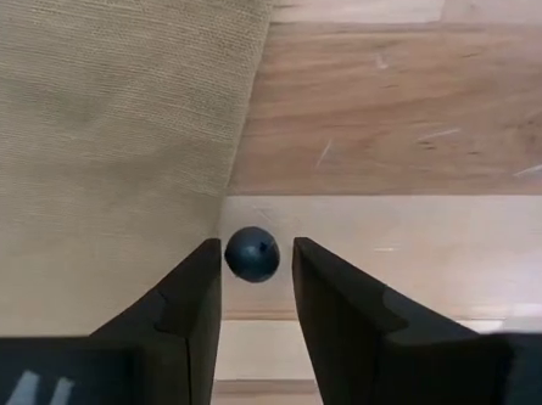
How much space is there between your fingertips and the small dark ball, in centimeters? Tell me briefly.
approx 0.4 cm
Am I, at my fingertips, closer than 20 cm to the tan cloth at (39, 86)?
Yes
